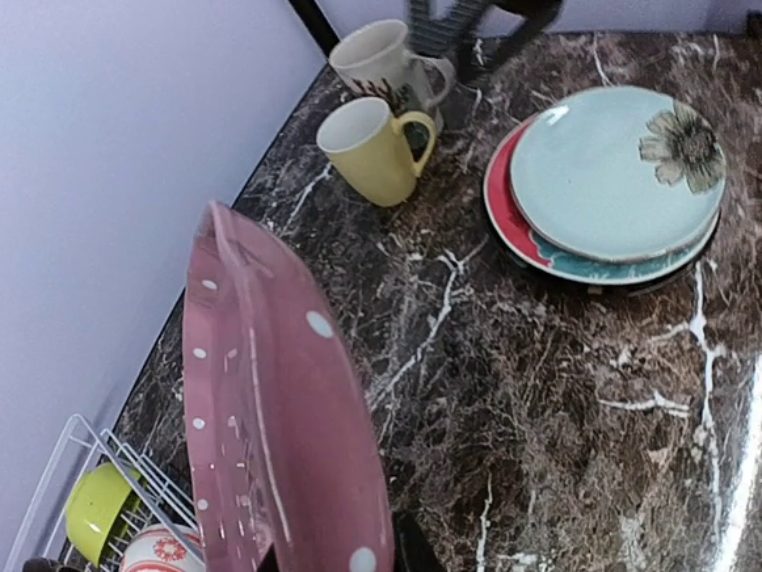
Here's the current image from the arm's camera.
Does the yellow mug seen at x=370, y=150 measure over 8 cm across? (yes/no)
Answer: Yes
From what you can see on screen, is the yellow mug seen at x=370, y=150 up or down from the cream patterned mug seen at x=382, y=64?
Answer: Down
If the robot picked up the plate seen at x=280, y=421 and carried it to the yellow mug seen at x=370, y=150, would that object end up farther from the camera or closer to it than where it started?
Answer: Farther
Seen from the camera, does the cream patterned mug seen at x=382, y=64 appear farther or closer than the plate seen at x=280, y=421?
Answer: Farther
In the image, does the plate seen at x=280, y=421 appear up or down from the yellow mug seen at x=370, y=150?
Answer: Down
